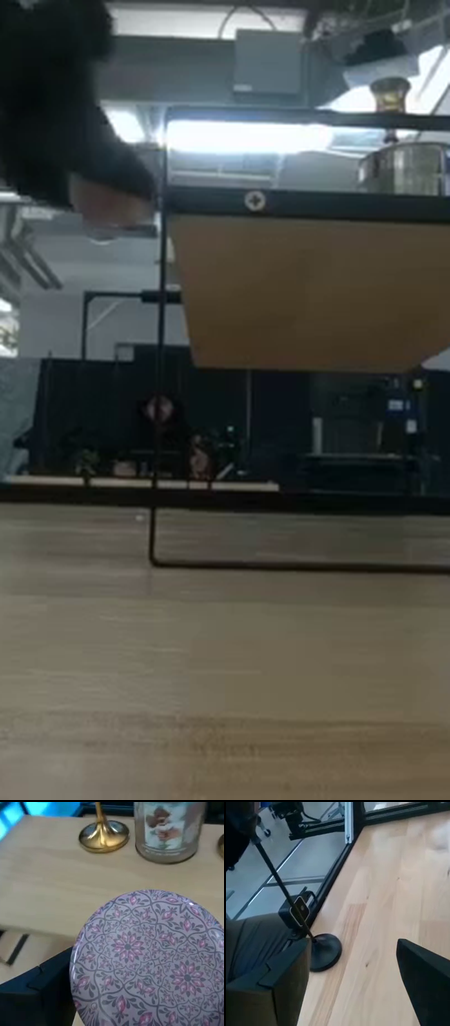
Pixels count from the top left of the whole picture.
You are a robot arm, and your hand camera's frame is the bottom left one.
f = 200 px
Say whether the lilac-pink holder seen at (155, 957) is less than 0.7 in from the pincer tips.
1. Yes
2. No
2
